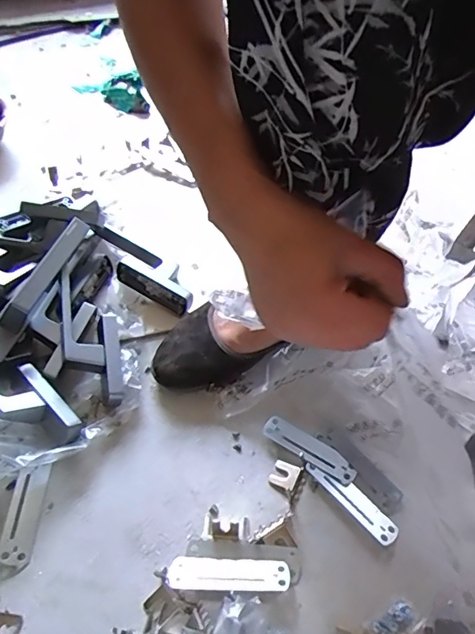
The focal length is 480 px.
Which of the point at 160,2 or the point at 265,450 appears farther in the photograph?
the point at 265,450

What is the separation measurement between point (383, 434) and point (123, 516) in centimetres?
25.9

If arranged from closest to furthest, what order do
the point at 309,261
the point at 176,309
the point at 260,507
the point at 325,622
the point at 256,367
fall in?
the point at 309,261 → the point at 325,622 → the point at 260,507 → the point at 256,367 → the point at 176,309

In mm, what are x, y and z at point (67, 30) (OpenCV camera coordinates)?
(-393, -663, 1111)

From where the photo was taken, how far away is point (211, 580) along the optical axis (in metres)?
0.394

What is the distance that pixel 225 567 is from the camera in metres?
0.403

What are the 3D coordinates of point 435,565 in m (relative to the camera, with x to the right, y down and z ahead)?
(0.166, 0.208, 0.402)

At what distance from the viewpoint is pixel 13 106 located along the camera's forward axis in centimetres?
85.2

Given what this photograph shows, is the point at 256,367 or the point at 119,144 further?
the point at 119,144

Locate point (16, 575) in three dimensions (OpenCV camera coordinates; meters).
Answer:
(-0.188, 0.219, 0.407)

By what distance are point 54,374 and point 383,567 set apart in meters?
0.363

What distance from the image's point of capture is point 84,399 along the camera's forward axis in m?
0.522

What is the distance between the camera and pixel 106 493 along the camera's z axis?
17.72 inches

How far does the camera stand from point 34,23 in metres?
1.102

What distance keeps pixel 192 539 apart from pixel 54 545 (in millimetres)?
121

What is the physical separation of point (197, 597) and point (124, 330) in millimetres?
279

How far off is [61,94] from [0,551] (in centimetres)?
81.4

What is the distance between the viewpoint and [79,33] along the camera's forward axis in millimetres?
1103

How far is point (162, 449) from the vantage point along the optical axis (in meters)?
0.473

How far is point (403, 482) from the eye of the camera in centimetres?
45.0

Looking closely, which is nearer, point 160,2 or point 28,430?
point 160,2

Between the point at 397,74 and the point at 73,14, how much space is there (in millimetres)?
1205

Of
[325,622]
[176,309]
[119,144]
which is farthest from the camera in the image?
[119,144]
